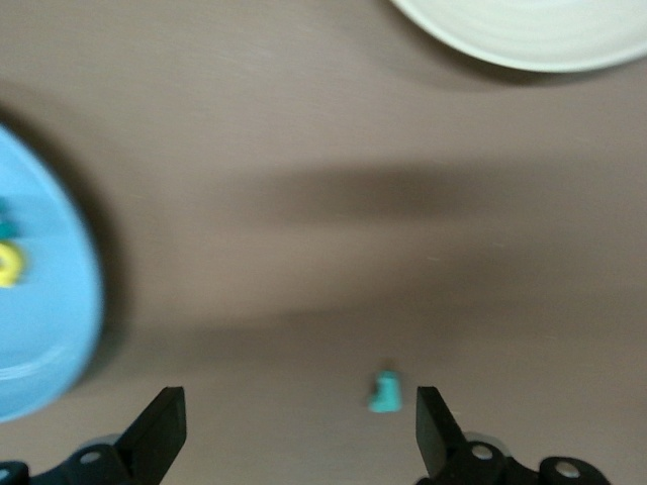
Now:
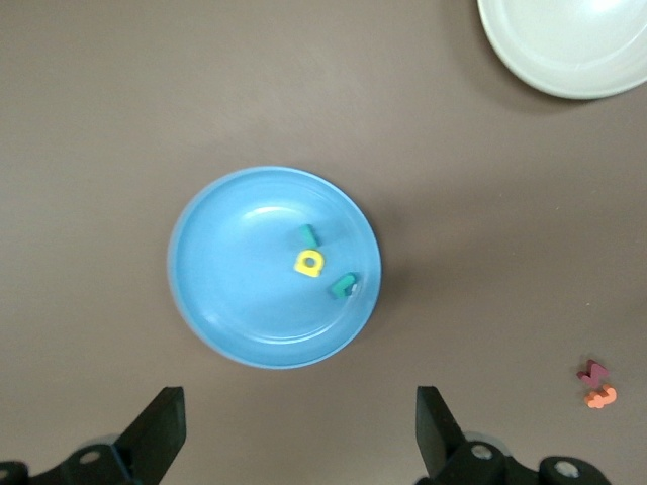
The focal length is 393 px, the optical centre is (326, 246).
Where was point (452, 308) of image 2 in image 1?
[242, 377]
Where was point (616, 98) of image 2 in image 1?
[572, 90]
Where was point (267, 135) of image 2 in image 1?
out of view
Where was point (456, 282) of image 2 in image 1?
[252, 340]
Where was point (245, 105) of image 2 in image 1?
out of view
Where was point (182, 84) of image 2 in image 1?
out of view
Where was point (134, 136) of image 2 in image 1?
out of view
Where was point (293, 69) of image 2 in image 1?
out of view
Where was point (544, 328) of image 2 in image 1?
[382, 434]
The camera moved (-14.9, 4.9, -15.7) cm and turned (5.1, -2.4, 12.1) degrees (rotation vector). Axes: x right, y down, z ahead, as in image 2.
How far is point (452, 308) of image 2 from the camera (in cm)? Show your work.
Match in image 1: (242, 377)
Lens distortion: small
Without the rotation = (242, 377) rotated by (-5.1, 2.4, -12.1) degrees = (290, 430)
Disparity in x = 290 - 452 = -162 px
Pixels from centre = 290 - 326 = -36 px
Depth = (focal length × move right - pixels from centre × move ahead) / disparity = (393 × (-14.9) - (-36) × (-15.7)) / (-162) = (-5855.7 - 565.2) / (-162) = -6420.9 / (-162) = 39.6 cm
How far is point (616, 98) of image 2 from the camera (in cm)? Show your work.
Match in image 1: (572, 90)
Lens distortion: small
Without the rotation = (572, 90) rotated by (-5.1, 2.4, -12.1) degrees = (551, 77)
Disparity in x = 551 - 616 = -65 px
Pixels from centre = 551 - 326 = 225 px
Depth = (focal length × move right - pixels from centre × move ahead) / disparity = (393 × (-14.9) - 225 × (-15.7)) / (-65) = (-5855.7 - (-3532.5)) / (-65) = -2323.2 / (-65) = 35.7 cm
